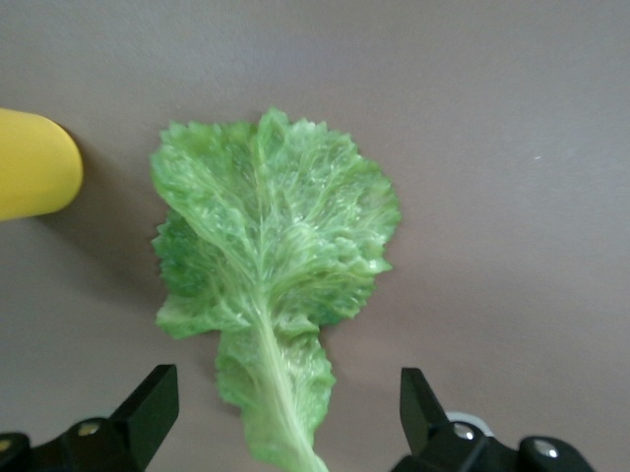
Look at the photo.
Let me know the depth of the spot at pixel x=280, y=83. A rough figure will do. 18 centimetres
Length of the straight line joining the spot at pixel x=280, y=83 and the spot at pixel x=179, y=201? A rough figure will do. 7 centimetres
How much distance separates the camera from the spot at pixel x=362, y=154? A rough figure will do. 18 centimetres
